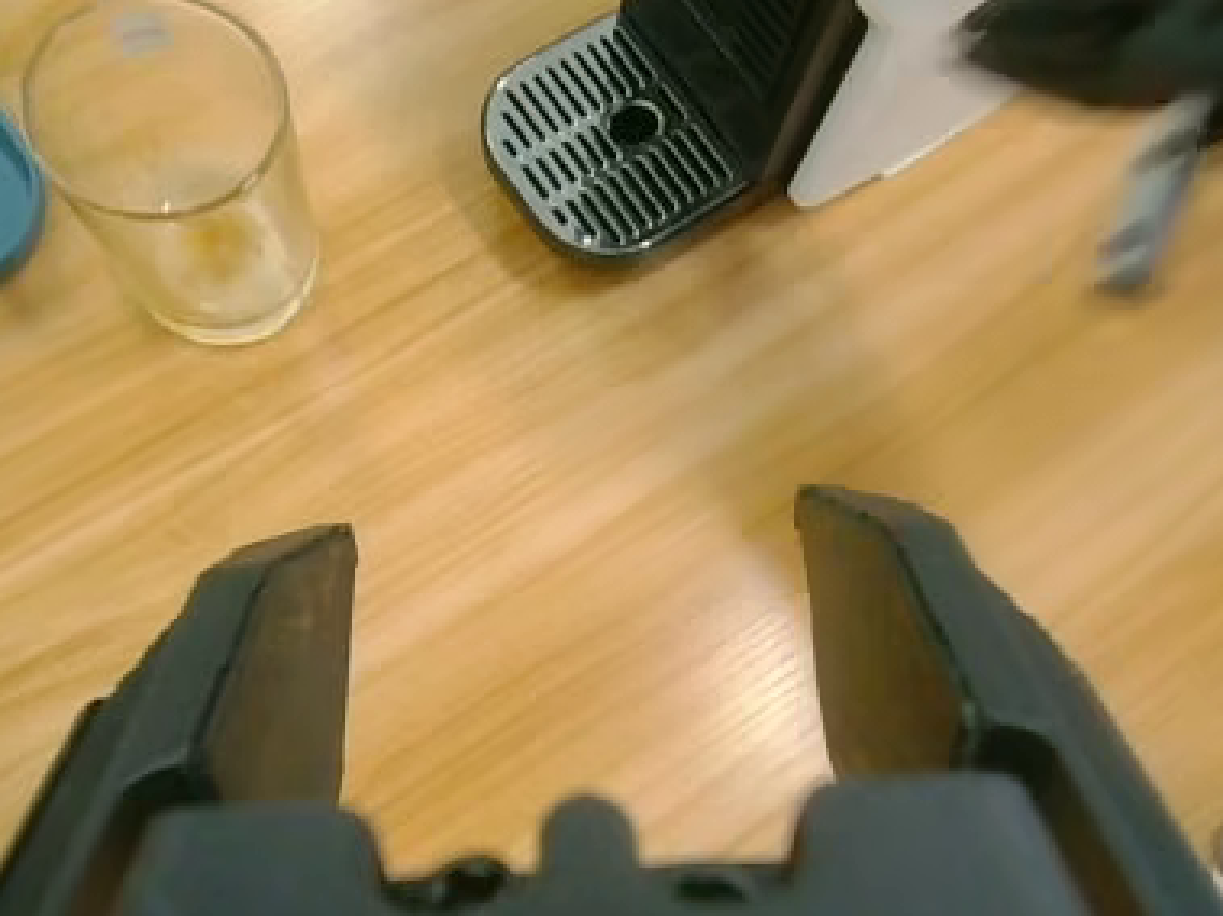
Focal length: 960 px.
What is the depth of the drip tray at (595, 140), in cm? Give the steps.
Physical size ≈ 8.3 cm
Edges: (534, 56), (669, 236)
Apparent size = √((669 − 534)² + (236 − 56)²) = 225 px
Distance = focal length × physical size ÷ apparent size = 960 × 8.3 ÷ 225 = 35.4 cm
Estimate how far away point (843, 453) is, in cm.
35.1
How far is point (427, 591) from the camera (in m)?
0.327
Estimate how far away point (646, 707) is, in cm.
32.6
